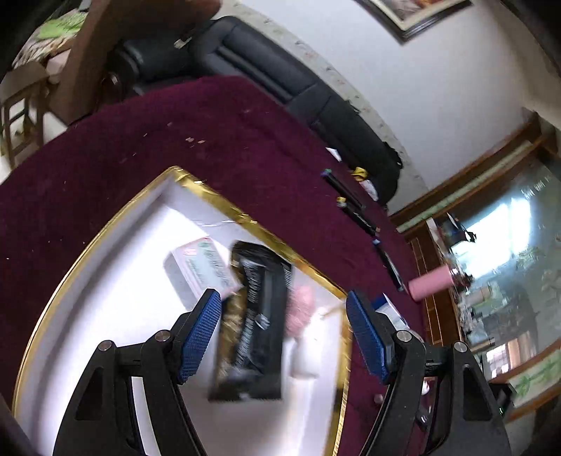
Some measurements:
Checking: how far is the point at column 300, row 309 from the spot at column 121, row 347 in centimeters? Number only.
14.3
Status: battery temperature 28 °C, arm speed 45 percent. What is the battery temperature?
The battery temperature is 28 °C.
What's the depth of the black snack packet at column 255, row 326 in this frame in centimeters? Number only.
14.5
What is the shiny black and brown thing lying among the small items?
A plastic packet
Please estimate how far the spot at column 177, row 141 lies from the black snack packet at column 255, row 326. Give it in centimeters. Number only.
21.8
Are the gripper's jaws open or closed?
The gripper's jaws are open.
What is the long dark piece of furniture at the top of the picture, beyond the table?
It is a black padded sofa.
